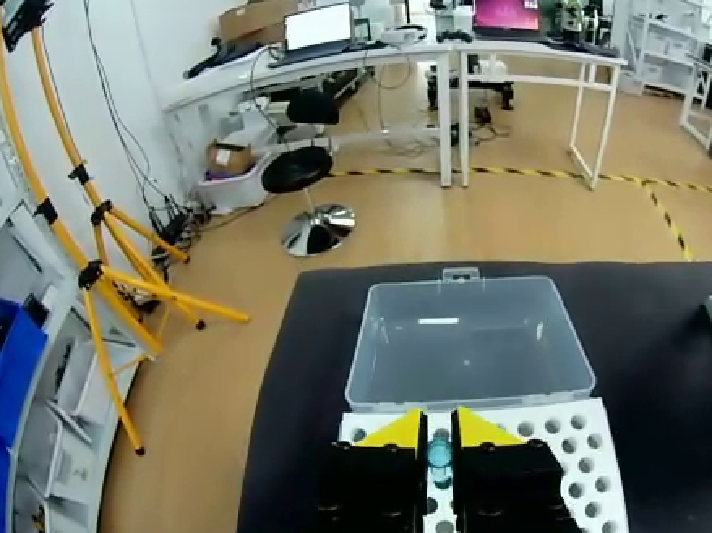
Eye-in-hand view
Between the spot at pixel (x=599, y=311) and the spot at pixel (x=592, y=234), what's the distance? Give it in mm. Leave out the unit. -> 1352
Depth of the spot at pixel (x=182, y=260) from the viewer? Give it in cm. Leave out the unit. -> 175.5
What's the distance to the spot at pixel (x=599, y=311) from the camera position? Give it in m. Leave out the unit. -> 0.226
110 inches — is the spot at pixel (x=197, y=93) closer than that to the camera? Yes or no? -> yes
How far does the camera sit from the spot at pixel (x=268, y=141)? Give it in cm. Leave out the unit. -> 218.3
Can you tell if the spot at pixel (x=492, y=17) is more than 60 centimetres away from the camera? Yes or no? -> yes
